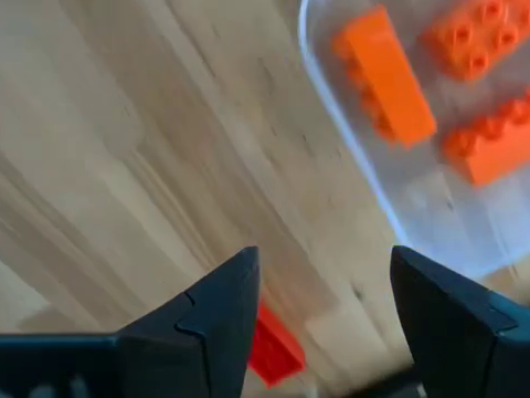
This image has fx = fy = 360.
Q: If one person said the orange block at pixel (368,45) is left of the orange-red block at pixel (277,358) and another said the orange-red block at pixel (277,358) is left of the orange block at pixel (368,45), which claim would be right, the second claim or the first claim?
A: the second claim
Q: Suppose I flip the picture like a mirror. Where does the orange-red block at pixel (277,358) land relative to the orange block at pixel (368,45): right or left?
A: right
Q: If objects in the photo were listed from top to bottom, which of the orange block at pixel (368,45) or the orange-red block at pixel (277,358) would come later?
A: the orange-red block
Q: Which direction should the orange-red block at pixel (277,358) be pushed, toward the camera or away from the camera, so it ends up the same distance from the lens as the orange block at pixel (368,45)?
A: toward the camera
